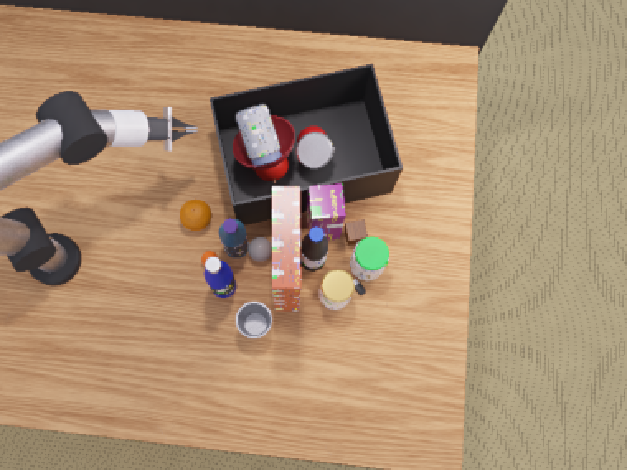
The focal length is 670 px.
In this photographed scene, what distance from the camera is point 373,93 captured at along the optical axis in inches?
61.71

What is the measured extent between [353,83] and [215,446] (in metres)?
0.892

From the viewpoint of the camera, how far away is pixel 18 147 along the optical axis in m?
1.136

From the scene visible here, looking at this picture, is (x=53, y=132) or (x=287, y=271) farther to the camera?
(x=287, y=271)

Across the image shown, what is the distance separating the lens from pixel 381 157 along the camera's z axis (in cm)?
163.1

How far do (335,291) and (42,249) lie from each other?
24.38 inches

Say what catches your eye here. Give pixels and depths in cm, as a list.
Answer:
- jar [370, 258]: 147.4 cm
- bottle [235, 238]: 144.4 cm

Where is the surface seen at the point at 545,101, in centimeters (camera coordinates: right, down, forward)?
(85.2, -49.4, 252.7)

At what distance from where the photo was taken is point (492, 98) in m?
2.524

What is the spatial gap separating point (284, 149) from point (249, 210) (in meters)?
0.172

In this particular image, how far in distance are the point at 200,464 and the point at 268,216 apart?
100.6 cm

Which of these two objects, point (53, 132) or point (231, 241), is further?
point (231, 241)

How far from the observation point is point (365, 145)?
1.663 meters

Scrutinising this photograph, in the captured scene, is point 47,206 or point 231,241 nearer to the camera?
point 231,241

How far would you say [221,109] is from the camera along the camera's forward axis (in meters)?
1.558

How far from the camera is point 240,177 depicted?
5.353 feet

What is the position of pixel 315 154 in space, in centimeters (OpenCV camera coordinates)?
(0.4, -18.8, 155.4)

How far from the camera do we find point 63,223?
1.589m
